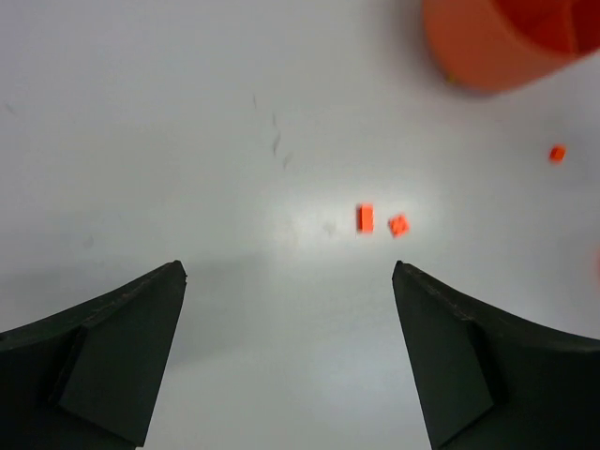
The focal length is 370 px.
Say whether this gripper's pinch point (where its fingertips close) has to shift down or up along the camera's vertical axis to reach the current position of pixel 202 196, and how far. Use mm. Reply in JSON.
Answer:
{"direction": "up", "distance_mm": 43}

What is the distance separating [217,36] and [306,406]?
0.33 m

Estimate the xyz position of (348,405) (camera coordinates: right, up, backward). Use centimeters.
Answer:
(4.0, -16.1, -32.7)

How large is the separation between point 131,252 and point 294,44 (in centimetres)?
22.7

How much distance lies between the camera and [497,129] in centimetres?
37.5

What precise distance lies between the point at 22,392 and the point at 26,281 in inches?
10.20

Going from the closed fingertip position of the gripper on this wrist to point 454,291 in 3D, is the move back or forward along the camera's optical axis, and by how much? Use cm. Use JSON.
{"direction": "back", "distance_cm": 4.3}

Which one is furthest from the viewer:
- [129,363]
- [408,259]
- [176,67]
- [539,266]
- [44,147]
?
[539,266]

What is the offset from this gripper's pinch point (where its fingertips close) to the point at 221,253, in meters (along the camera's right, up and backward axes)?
(-0.061, -0.005, -0.157)

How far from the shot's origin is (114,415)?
9.6 cm

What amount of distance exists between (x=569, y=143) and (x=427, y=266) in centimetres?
21.9

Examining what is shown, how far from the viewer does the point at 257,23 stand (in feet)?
1.05

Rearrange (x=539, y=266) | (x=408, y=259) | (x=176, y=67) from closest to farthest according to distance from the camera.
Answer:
(x=176, y=67), (x=408, y=259), (x=539, y=266)

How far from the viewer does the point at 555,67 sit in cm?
28.9

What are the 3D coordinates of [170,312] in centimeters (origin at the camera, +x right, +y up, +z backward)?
(-4.9, -3.2, -13.5)

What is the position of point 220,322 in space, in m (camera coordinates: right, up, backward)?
(-0.068, -0.080, -0.304)

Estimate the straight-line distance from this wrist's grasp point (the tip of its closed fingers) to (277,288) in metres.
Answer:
0.17

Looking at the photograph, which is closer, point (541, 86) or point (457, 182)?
point (457, 182)

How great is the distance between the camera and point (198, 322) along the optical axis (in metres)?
0.30

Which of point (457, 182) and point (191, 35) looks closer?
point (191, 35)

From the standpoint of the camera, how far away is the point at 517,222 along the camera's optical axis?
37.7 centimetres

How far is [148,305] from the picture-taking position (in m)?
0.12

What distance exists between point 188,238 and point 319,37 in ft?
0.70

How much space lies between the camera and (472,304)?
9.6 cm

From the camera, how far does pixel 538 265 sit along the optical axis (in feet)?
1.25

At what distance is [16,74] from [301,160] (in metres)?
0.23

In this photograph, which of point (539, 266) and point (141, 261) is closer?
point (141, 261)
